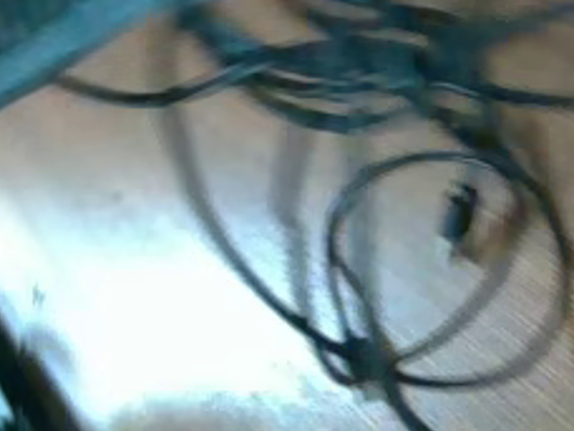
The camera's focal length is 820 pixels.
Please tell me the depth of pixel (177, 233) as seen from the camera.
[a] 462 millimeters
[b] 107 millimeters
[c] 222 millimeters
a
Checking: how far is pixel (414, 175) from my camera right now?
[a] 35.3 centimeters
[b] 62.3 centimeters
a
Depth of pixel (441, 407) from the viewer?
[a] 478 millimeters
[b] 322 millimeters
b
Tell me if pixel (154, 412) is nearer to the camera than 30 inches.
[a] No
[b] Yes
b
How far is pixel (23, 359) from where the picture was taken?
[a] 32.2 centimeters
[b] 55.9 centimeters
b
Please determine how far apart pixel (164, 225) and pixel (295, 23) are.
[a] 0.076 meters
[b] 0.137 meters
b
